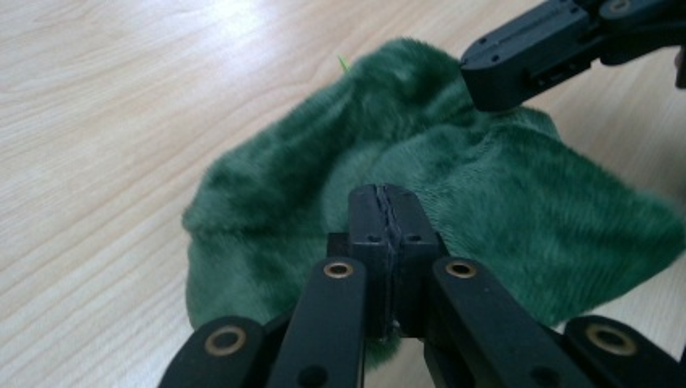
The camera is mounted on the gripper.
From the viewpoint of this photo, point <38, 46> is 22.5cm away.
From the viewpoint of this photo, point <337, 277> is 7.0cm away.
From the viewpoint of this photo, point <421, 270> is 8.0cm away.
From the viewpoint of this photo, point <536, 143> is 13.2cm away.
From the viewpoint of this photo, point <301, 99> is 22.4cm away.
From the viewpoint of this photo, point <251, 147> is 14.4cm away.
